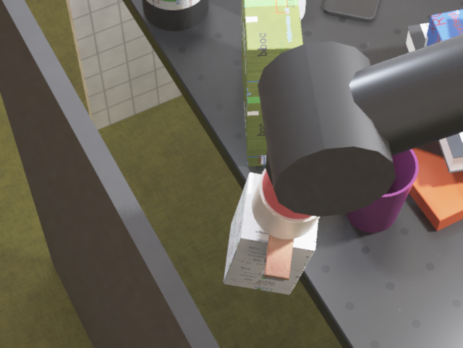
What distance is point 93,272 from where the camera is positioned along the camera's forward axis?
133.2 cm

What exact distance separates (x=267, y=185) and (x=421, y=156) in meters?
0.40

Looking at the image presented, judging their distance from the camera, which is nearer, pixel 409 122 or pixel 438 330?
pixel 409 122

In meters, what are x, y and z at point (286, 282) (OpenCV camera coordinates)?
(0.055, 0.108, 1.071)

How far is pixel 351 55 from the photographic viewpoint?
817 mm

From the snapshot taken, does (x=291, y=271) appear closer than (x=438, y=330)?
Yes

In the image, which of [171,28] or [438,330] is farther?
[171,28]

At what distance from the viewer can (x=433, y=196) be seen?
1.23 meters

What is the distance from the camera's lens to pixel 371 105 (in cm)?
78.5

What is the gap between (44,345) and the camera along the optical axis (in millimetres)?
1829

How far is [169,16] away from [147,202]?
0.66 metres

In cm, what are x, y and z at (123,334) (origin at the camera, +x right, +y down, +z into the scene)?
(-13.1, 19.5, 130.2)

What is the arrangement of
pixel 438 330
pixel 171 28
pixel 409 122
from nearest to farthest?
1. pixel 409 122
2. pixel 438 330
3. pixel 171 28

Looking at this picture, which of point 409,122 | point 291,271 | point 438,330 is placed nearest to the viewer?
point 409,122

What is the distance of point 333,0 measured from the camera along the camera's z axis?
1421 millimetres

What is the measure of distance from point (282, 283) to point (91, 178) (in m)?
0.22

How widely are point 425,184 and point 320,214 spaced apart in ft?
1.42

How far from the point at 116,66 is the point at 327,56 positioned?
1.20 metres

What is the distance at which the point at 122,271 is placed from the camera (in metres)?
1.07

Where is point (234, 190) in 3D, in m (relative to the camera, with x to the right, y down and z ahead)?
(0.005, 0.030, 2.002)

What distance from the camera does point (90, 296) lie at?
58.76 inches

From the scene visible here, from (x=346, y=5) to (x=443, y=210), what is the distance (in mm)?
343

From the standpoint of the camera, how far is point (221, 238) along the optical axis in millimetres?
1944
